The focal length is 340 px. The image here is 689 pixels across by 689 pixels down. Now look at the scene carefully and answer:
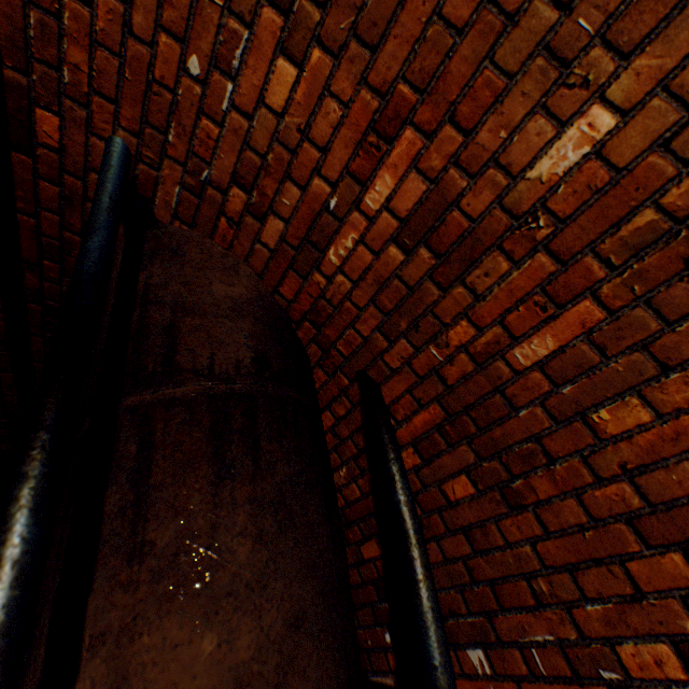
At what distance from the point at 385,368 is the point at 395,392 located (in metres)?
0.11

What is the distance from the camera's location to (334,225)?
134 centimetres

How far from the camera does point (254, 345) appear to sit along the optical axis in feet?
4.54

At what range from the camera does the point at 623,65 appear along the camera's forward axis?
0.80m

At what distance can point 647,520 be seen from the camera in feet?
3.05

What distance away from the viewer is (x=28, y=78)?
48.3 inches

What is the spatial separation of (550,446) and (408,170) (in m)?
1.00

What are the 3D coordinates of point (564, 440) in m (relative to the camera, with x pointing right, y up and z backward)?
(0.68, -0.30, -1.07)

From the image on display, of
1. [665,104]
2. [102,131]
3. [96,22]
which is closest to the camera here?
[665,104]

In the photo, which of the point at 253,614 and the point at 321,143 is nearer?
the point at 253,614

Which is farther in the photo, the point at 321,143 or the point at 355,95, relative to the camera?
the point at 321,143

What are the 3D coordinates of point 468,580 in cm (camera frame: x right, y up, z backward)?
(48, -92, -134)

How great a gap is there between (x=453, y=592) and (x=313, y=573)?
0.70m

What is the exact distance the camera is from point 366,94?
3.53ft

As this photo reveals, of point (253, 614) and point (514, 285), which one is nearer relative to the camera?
point (253, 614)

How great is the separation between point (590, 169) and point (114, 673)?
169 centimetres

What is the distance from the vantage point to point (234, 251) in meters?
1.58

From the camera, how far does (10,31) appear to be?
113 centimetres

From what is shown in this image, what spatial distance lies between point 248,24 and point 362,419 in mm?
1517

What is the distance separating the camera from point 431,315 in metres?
1.28

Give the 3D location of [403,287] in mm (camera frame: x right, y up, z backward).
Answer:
(222, 214, -1305)

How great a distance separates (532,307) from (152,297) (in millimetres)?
1412

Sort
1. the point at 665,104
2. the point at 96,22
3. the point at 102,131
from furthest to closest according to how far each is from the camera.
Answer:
the point at 102,131, the point at 96,22, the point at 665,104
